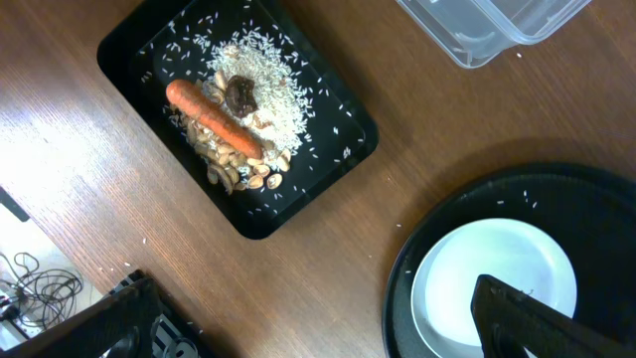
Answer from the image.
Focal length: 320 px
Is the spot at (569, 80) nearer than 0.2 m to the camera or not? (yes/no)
No
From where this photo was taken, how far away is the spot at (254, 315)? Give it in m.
About 0.40 m
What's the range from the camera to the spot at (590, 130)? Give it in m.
About 0.37 m
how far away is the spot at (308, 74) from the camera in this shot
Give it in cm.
About 36 cm
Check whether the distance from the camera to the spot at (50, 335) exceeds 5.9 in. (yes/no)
No
